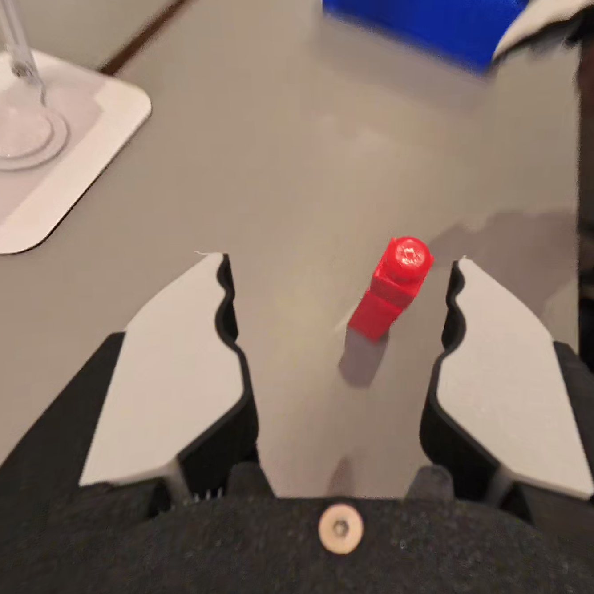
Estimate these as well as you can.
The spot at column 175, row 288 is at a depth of 0.11 m.
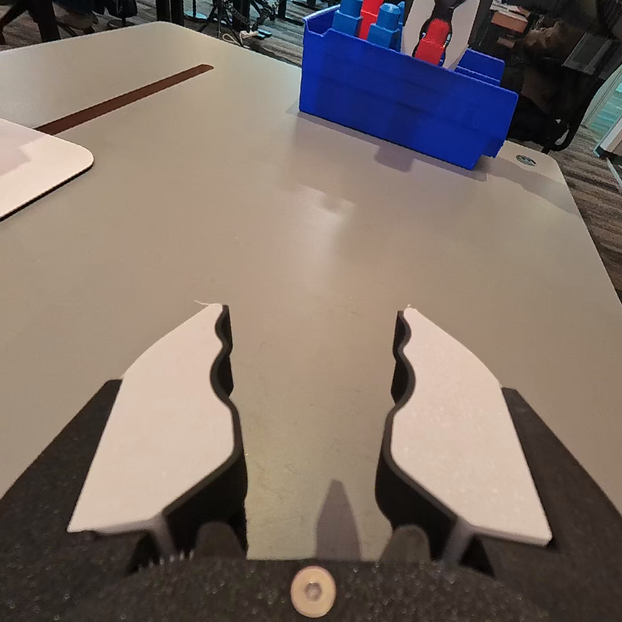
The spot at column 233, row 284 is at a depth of 0.28 m.
